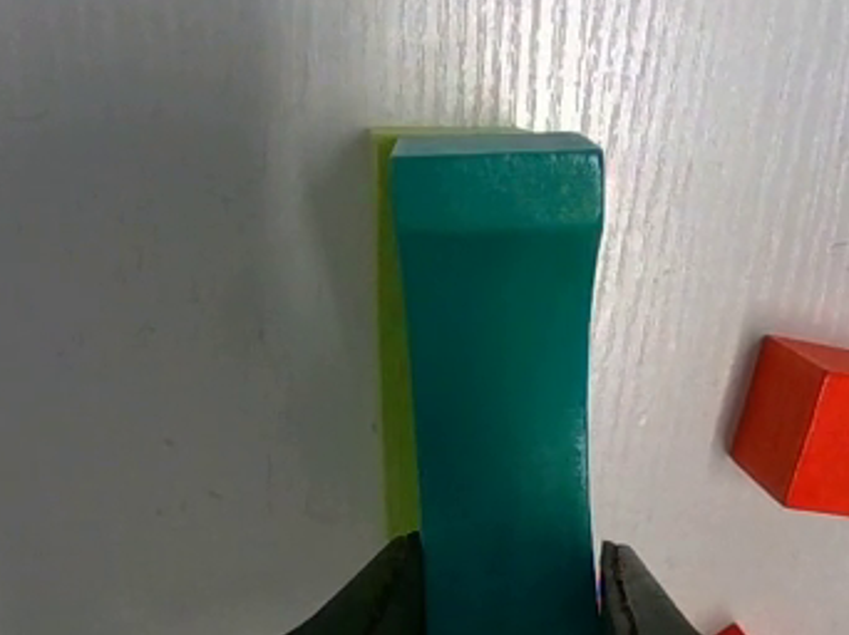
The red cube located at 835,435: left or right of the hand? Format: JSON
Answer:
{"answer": "right"}
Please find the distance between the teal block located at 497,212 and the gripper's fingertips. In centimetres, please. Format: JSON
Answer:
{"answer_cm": 6}
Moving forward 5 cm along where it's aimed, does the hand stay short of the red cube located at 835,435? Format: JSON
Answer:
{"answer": false}
